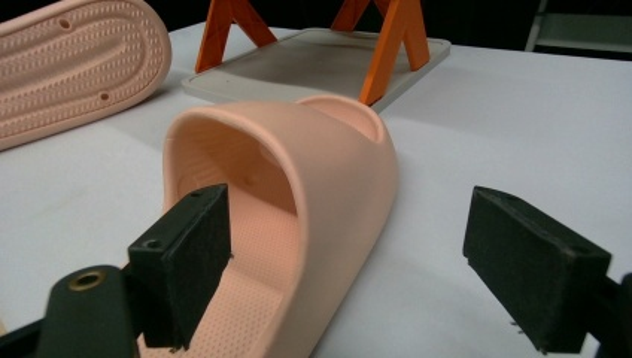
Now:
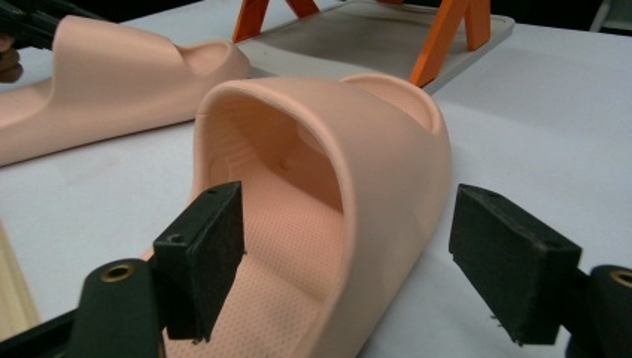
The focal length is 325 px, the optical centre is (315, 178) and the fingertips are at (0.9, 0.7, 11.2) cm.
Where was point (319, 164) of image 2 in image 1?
[281, 178]
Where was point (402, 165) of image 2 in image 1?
[349, 170]
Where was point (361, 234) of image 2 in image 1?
[314, 230]
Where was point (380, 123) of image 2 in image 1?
[327, 134]
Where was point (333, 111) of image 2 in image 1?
[286, 129]
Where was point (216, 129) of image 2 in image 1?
[183, 151]
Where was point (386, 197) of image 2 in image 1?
[335, 198]
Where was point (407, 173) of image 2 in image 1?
[354, 177]
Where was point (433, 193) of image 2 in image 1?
[380, 194]
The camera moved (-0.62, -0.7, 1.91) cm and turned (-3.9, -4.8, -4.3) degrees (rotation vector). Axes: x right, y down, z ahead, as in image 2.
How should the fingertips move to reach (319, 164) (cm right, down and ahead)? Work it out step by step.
Match in image 1: (281, 178)
Lens distortion: small
With the camera's turn undone = (281, 178) rotated by (3.9, 4.8, 4.3) degrees = (309, 154)
Shift in x = 309 - 319 = -10 px
Pixels from centre = 309 - 315 = -6 px
Depth = (focal length * move right - pixels from centre * move ahead) / shift = (325 * (-0.62) - (-6) * 1.91) / (-10) = (-201.5 - (-11.46)) / (-10) = -190.04 / (-10) = 19.0 cm
Right of the camera = (x - centre x) * depth / focal length = (319 - 315) * 19.0 / 325 = 0.2 cm
Down from the camera = (y - centre y) * depth / focal length = (164 - 178) * 19.0 / 325 = -0.8 cm
Offset = (right, down, depth) - fingertips = (0.2, -0.8, 19.0) - (0.9, 0.7, 11.2) = (-0.7, -1.5, 7.8) cm
Between the fingers? no
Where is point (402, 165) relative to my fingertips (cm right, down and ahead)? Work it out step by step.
Match in image 1: (349, 170)
Lens distortion: small
With the camera's turn undone = (349, 170) rotated by (3.9, 4.8, 4.3) degrees = (378, 151)
Shift in x = 378 - 402 = -24 px
Pixels from centre = 378 - 315 = 63 px
Depth = (focal length * move right - pixels from centre * move ahead) / shift = (325 * (-0.62) - 63 * 1.91) / (-24) = (-201.5 - 120.33) / (-24) = -321.83 / (-24) = 13.4 cm
Right of the camera = (x - centre x) * depth / focal length = (402 - 315) * 13.4 / 325 = 3.6 cm
Down from the camera = (y - centre y) * depth / focal length = (165 - 178) * 13.4 / 325 = -0.5 cm
Offset = (right, down, depth) - fingertips = (3.6, -0.5, 13.4) - (0.9, 0.7, 11.2) = (2.7, -1.2, 2.2) cm
Between the fingers? no
